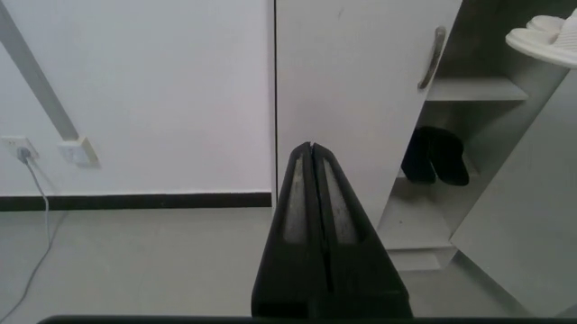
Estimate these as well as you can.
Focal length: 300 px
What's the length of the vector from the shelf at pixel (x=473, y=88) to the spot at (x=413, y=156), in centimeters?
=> 19.7 cm or so.
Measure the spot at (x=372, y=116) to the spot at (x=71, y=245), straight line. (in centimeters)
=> Around 93.8 cm, point to point.
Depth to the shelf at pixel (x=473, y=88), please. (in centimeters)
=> 52.8 cm.
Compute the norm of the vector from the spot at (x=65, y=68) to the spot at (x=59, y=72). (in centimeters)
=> approx 2.1 cm
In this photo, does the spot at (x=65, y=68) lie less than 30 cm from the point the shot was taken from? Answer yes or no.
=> No
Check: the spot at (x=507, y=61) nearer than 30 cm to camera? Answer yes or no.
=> No
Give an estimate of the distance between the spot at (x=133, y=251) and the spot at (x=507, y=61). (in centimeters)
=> About 103.4 cm apart.
